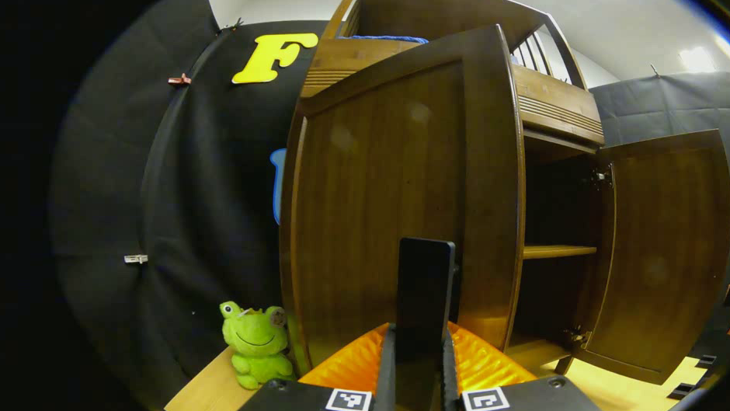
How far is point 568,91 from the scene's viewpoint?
0.331m

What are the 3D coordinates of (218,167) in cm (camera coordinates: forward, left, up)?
(73.9, 50.8, 14.7)

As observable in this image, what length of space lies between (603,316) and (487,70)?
54.5 centimetres

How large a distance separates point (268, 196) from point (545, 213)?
2.706ft

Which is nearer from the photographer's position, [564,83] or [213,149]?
[564,83]

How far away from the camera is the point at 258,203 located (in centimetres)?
77.2

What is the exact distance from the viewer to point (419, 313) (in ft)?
0.355

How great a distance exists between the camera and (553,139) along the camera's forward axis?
33.3 centimetres

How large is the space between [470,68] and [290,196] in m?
0.260

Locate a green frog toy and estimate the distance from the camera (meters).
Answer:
(253,334), 0.391 meters

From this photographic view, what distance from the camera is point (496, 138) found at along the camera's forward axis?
127 millimetres

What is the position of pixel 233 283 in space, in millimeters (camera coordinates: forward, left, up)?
(737, 468, -290)

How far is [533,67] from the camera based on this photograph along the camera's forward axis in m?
0.594

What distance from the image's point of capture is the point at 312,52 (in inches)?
32.82

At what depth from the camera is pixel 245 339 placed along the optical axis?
0.381 metres

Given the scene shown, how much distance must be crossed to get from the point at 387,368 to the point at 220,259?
32.63 inches

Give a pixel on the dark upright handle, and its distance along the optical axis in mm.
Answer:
[425,280], 109 mm

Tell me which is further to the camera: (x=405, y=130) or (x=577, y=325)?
(x=577, y=325)

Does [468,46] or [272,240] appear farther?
[272,240]
